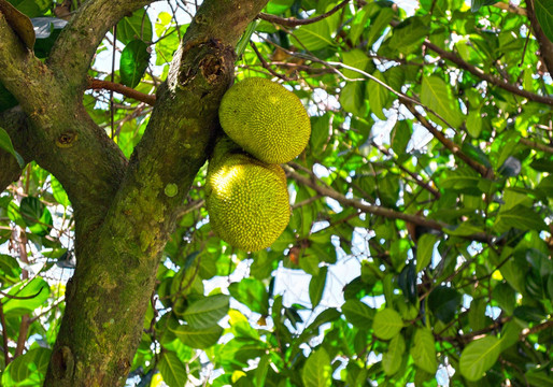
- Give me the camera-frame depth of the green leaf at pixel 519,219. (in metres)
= 3.08
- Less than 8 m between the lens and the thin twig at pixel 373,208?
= yes
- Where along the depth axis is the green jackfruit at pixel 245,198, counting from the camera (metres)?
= 2.20
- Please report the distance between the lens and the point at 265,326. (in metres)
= 3.31
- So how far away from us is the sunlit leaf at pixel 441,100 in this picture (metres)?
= 3.16
